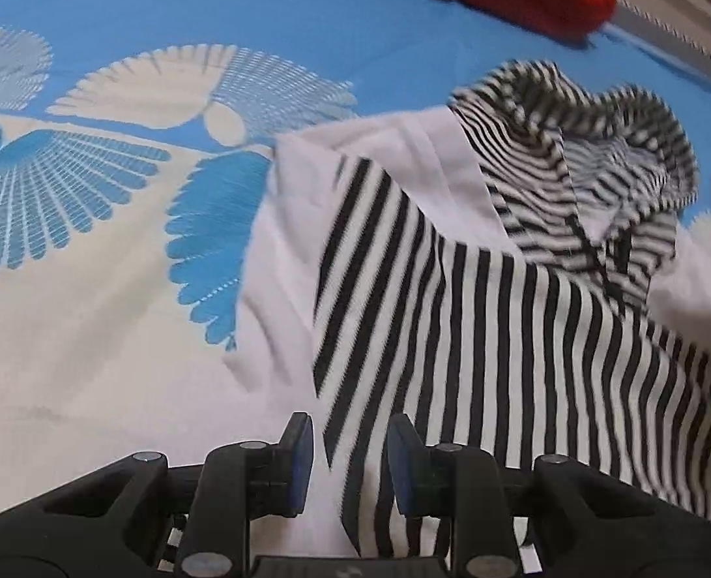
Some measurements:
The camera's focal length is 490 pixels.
1. Please determine whether point (210, 493) is closer to the camera than point (459, 234).
Yes.
2. Which has the larger distance to the camera, point (704, 151) or point (594, 402)?
Point (704, 151).
3. Let me know whether point (75, 315) is farther from the camera than 10 cm.
Yes.
4. distance from camera to point (599, 288) in cm?
Roughly 30.8 cm.
5. Tell me how far into the scene point (588, 325) sits, measured from the camera. [cm]
Roughly 27.3 cm.
6. Give an estimate of the distance between point (594, 402) and point (75, 315). [cm]
Roughly 28.5 cm.
7. Find the distance between point (588, 325) and point (704, 151). [cm]
Roughly 49.1 cm.
